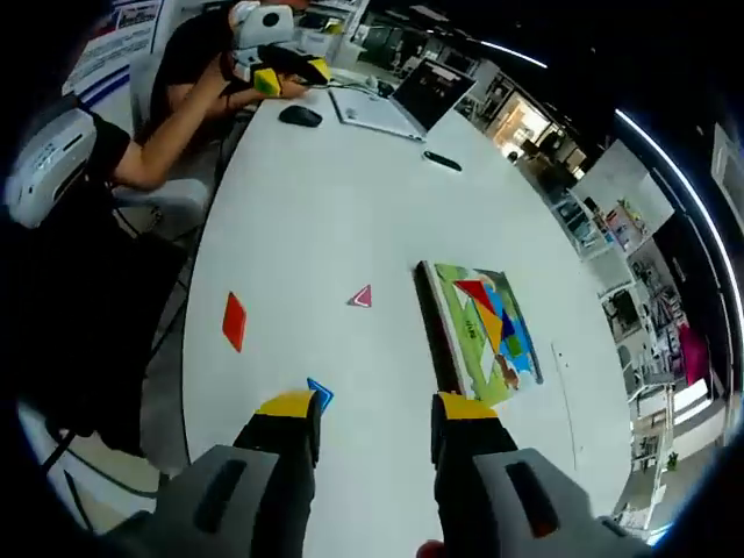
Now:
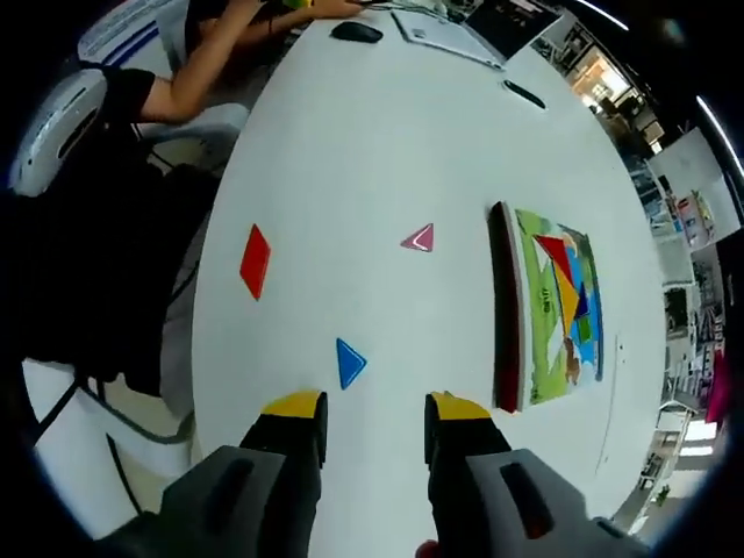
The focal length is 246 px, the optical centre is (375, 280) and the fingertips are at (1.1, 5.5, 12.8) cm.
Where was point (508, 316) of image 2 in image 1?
[440, 346]
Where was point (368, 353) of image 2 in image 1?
[333, 388]
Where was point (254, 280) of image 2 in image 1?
[235, 337]
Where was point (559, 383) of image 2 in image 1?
[500, 390]
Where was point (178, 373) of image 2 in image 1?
[158, 427]
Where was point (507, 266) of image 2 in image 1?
[433, 309]
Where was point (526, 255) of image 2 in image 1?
[447, 298]
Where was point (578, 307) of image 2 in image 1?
[503, 330]
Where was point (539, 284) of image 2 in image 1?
[463, 318]
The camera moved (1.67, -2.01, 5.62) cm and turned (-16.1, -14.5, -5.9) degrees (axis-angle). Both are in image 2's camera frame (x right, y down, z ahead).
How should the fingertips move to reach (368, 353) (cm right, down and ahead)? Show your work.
In image 1: (333, 388)
Lens distortion: too large to triangulate
Depth ~ 18.4 cm
Right of the camera ~ -0.5 cm
Down from the camera ~ 5.7 cm
Offset = (right, down, depth) - fingertips = (-0.5, 5.7, 18.4) - (1.1, 5.5, 12.8) = (-1.6, 0.2, 5.6) cm
Between the fingers? no
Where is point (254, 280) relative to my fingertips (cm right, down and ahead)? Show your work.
In image 1: (235, 337)
Lens distortion: too large to triangulate
Depth ~ 17.9 cm
Right of the camera ~ -9.6 cm
Down from the camera ~ 0.0 cm
Offset = (right, down, depth) - fingertips = (-9.6, 0.0, 17.9) - (1.1, 5.5, 12.8) = (-10.7, -5.5, 5.1) cm
Between the fingers? no
